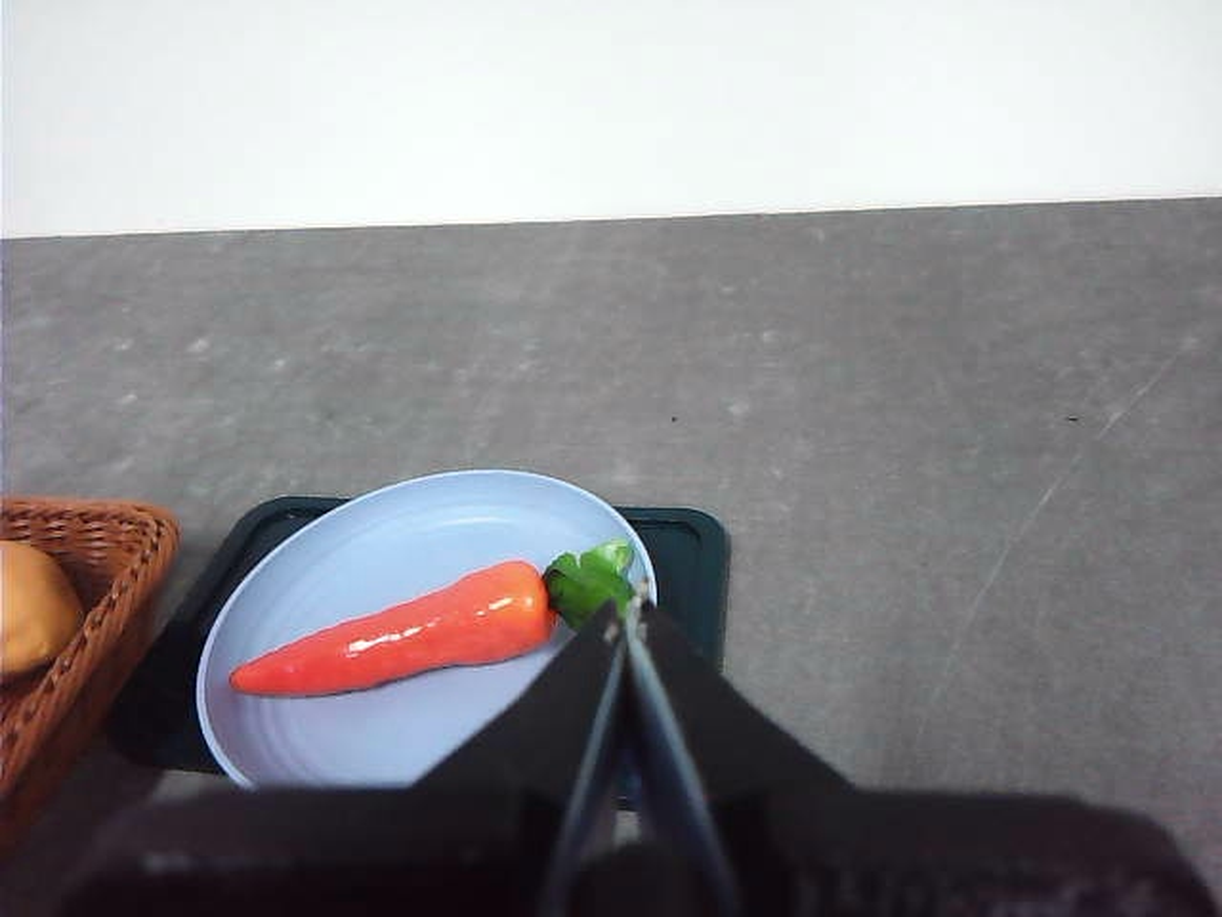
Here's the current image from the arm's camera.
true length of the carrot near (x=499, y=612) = 16.4 centimeters
